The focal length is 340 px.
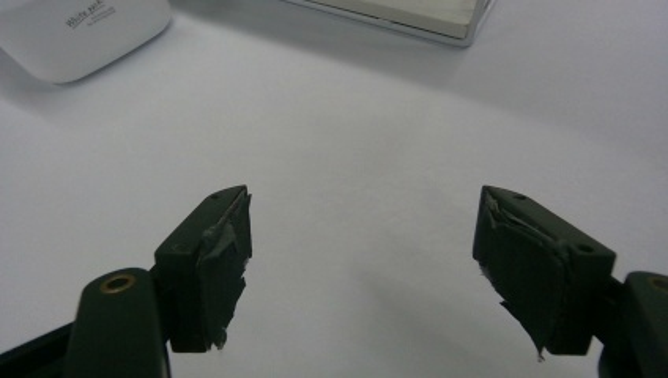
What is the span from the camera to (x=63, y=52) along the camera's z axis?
0.21 meters

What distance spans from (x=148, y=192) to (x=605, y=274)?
0.628ft

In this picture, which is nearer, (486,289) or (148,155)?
(486,289)

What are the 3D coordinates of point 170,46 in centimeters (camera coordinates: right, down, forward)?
(-11.8, -10.5, 24.8)

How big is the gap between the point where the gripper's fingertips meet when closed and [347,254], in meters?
0.05

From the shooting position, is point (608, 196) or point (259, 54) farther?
point (259, 54)

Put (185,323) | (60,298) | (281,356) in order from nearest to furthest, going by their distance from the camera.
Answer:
(185,323) → (281,356) → (60,298)

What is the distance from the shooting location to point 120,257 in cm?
16.4

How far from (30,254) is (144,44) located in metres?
0.16

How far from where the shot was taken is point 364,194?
17.0 centimetres

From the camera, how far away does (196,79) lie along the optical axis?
22.6cm

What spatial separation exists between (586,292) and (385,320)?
3.32 inches

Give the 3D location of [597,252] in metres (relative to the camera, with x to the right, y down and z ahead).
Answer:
(0.051, 0.012, 0.066)

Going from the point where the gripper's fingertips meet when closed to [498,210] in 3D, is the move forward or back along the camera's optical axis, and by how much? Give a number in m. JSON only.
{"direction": "back", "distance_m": 0.024}

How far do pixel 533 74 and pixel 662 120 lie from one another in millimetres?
67

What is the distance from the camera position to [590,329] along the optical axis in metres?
0.07

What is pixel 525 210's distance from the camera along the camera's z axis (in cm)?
8.2

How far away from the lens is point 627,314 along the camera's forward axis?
0.06 meters

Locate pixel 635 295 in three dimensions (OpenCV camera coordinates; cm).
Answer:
(5.5, 1.9, 6.1)

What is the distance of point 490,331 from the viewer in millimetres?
133

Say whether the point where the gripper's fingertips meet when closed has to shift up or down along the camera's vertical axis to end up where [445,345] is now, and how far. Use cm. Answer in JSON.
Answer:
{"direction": "down", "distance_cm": 5.2}

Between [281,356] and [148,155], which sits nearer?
[281,356]

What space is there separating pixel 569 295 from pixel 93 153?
234mm

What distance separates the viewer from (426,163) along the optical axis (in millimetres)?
176

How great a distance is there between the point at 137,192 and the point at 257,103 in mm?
85

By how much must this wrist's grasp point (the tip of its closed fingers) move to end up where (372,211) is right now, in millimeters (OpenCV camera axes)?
(10, 2, 52)

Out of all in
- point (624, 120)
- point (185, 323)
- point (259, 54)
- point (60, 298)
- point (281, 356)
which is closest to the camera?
point (185, 323)
